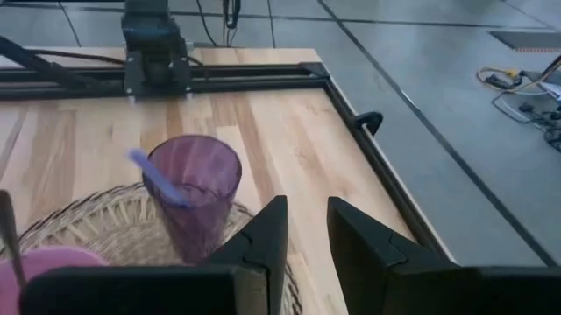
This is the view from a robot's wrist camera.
The side-to-side move that centers the gripper on the blue straw at column 155, row 178 is 5 in left.
The photo places the blue straw at column 155, row 178 at a depth of 10 in.
